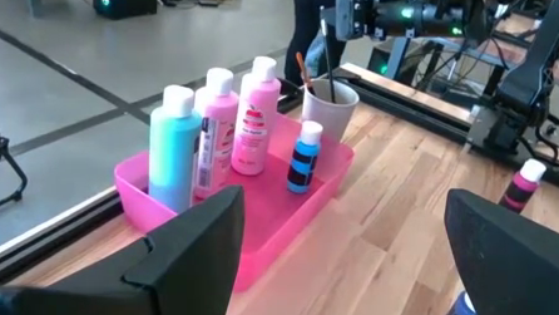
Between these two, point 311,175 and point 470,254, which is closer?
point 470,254

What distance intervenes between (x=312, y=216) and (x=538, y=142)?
536 millimetres

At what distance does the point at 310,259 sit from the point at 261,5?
14.168 ft

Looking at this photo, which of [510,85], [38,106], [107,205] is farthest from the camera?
[38,106]

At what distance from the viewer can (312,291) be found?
43.3cm

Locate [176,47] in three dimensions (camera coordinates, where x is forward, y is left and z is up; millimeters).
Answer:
(3138, 785, 845)

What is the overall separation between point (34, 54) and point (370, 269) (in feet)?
9.234

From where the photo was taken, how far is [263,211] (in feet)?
1.713

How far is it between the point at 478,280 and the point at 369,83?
843mm

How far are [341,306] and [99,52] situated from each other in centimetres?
287.5

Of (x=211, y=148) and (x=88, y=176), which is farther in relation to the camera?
(x=88, y=176)

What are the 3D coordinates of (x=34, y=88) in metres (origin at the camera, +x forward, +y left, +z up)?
(2.303, 1.340, 0.380)

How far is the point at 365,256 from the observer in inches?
19.14

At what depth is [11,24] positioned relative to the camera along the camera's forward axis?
2930mm

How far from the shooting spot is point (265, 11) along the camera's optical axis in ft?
13.953

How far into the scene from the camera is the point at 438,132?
2.585ft

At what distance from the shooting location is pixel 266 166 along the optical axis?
601 millimetres

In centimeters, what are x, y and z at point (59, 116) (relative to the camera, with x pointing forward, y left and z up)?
(212.9, 111.1, 21.2)

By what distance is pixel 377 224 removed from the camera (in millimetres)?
539

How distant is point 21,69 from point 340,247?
8.481 ft

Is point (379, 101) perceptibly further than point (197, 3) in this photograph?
No

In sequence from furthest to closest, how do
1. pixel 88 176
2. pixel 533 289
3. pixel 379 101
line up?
1. pixel 88 176
2. pixel 379 101
3. pixel 533 289

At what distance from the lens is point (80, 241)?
0.438m
